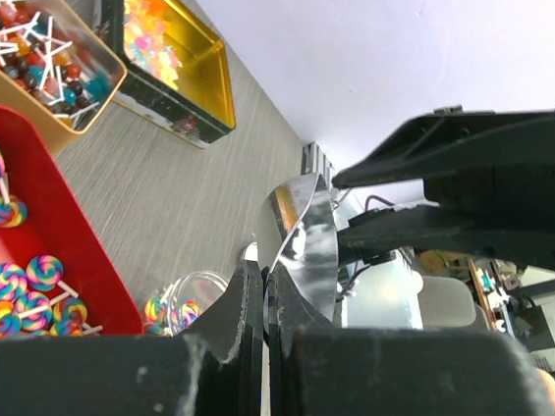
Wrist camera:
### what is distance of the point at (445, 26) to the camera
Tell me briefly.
69.9 cm or so.

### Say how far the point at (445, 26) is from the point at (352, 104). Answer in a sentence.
They're about 21.9 cm apart.

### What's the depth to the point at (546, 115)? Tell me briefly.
Around 18.9 cm.

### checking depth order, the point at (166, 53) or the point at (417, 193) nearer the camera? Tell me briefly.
Should be the point at (166, 53).

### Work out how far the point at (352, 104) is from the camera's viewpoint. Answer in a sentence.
The camera is 83.0 cm from the point at (352, 104).

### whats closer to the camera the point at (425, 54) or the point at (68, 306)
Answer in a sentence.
The point at (68, 306) is the nearer one.

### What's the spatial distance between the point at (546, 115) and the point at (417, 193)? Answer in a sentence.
They're about 83.4 cm apart.

